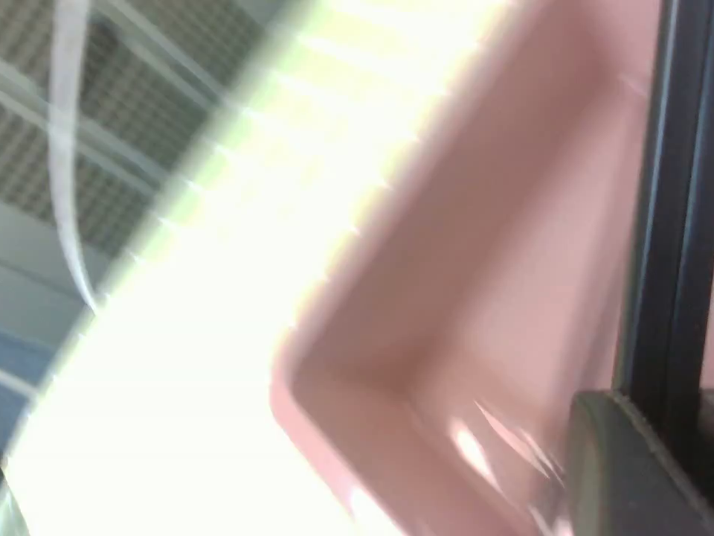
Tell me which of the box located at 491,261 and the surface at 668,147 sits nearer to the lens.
The surface at 668,147.
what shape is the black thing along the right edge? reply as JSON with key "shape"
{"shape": "long straight bar"}
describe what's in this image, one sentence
A tilted, blurry close-up shows a pink open container on a bright white surface, with black and grey gripper-like parts at the right and a grid-patterned area at the upper left.
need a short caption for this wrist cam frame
Blurry view into a pink bin
